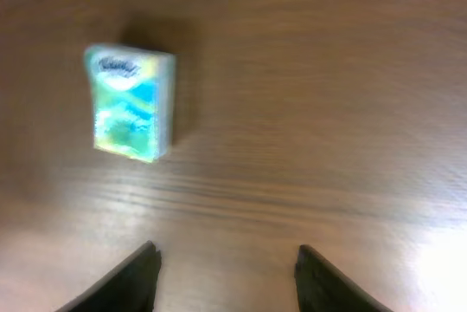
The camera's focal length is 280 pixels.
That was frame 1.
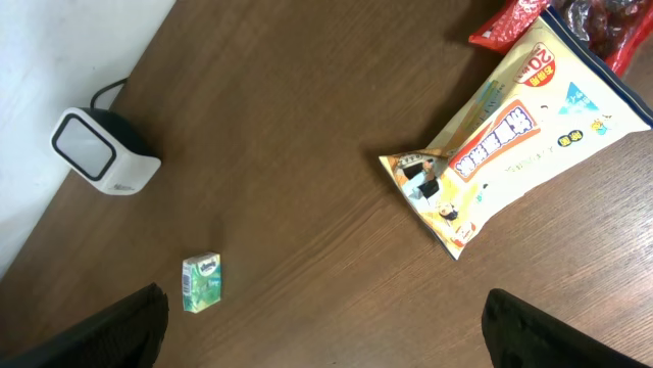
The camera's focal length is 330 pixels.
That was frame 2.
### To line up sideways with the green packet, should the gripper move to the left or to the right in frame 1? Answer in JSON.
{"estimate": "left"}

